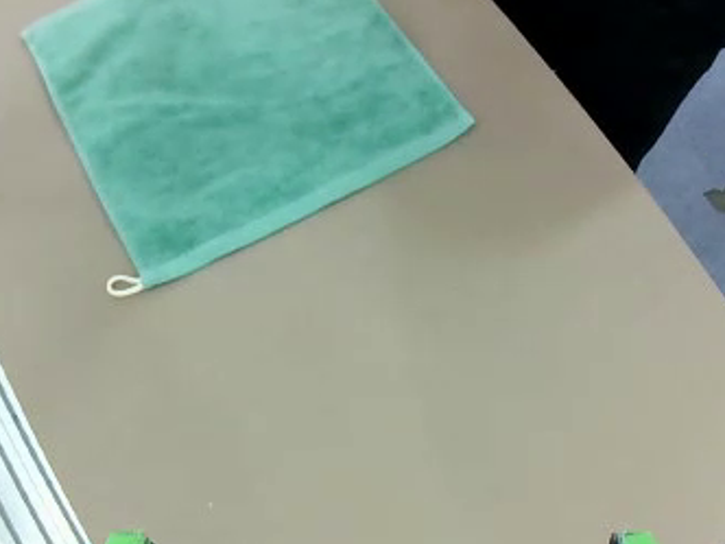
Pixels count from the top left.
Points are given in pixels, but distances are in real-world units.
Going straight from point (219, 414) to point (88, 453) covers 11.8 cm.
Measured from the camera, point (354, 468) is 63.4 cm away.
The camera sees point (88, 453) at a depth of 62.6 cm.
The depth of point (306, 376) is 65.8 cm.
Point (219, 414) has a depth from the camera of 64.4 cm.
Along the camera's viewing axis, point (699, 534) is 62.5 cm out.
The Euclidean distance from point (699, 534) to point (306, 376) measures 37.3 cm.
